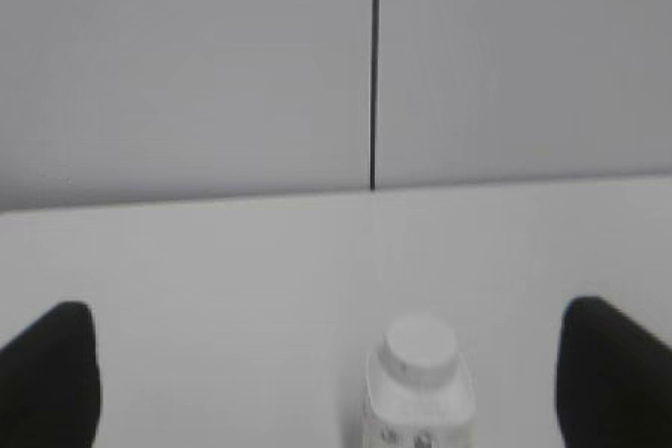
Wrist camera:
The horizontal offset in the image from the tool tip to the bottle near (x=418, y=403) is 2 in to the right.
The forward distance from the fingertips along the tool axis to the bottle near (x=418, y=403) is 7 in.
